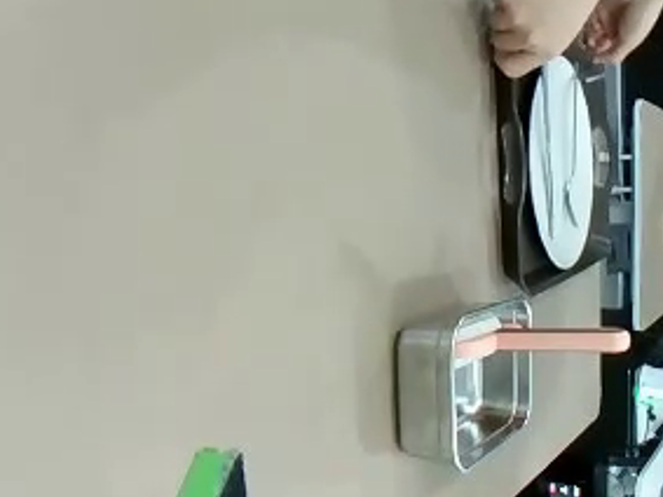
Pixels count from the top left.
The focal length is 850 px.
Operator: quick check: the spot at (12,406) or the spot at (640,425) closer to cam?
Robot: The spot at (12,406)
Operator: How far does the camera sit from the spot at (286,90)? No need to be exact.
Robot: 534 millimetres
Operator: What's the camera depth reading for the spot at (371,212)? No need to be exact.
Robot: 630 millimetres
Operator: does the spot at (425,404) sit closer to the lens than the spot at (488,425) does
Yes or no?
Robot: Yes
